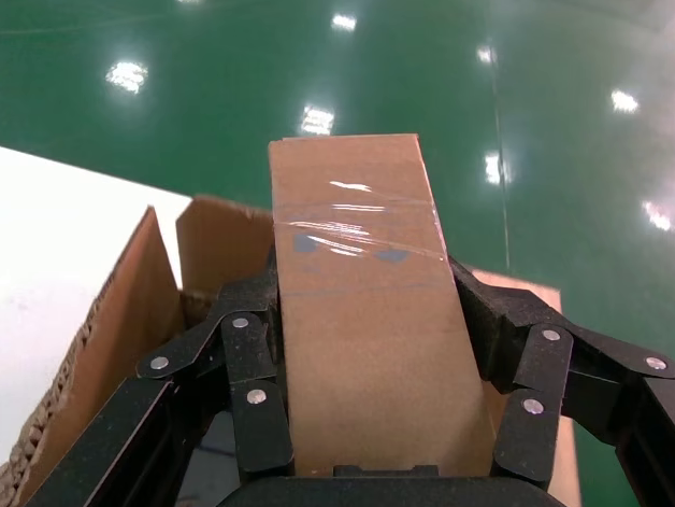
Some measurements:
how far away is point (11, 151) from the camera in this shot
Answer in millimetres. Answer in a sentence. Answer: I'd say 580 mm.
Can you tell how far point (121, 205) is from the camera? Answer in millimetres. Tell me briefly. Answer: Estimated at 567 mm.
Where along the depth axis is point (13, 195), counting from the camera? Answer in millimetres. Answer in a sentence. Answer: The depth is 547 mm.
